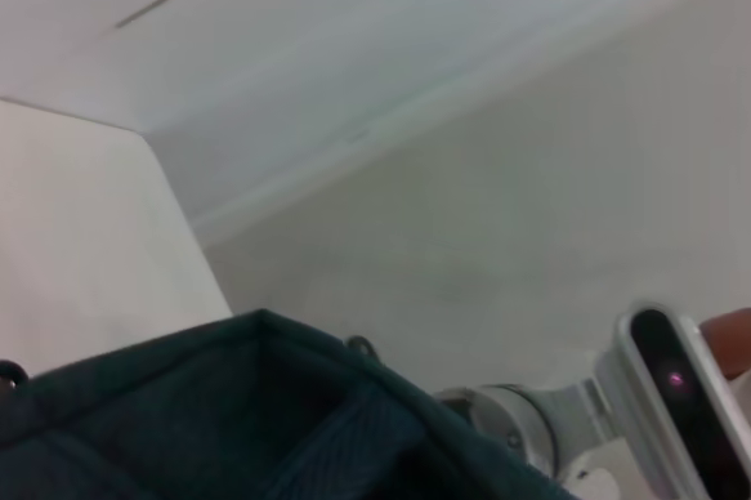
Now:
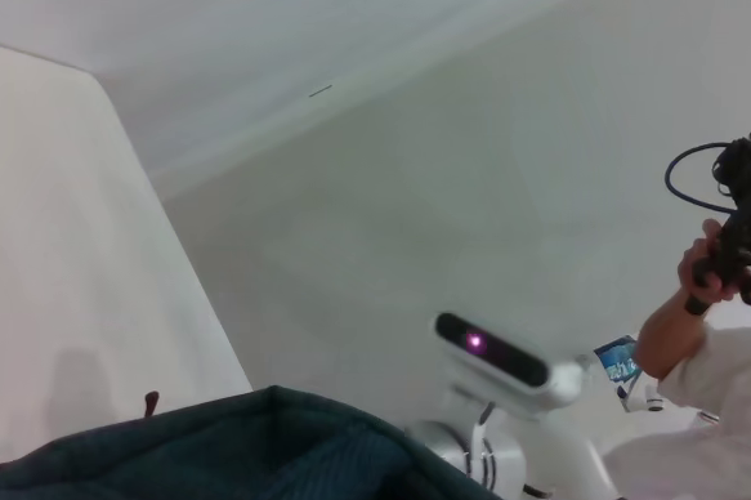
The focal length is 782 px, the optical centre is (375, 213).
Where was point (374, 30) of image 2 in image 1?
[409, 81]
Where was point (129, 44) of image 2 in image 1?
[175, 103]
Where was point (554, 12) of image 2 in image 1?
[589, 57]
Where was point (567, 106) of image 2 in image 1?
[604, 150]
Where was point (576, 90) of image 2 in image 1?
[612, 134]
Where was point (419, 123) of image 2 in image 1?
[455, 167]
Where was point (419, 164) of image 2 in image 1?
[456, 208]
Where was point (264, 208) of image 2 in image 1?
[303, 252]
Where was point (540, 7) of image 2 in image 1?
[574, 53]
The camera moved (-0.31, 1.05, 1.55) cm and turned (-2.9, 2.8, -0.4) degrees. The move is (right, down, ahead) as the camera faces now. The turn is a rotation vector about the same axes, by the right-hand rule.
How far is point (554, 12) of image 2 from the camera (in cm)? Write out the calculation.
In image 1: (589, 57)
Lens distortion: small
With the camera's turn undone = (589, 57) rotated by (2.9, -2.8, 0.4) degrees = (552, 19)
Parallax in y = 19 - 12 = 7 px, too small to triangulate
Depth ≈ 151.7 cm
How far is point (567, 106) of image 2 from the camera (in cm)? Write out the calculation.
In image 1: (604, 150)
Lens distortion: small
With the camera's turn undone = (604, 150) rotated by (2.9, -2.8, 0.4) degrees = (565, 113)
Parallax in y = 113 - 106 = 7 px, too small to triangulate
Depth ≈ 154.2 cm
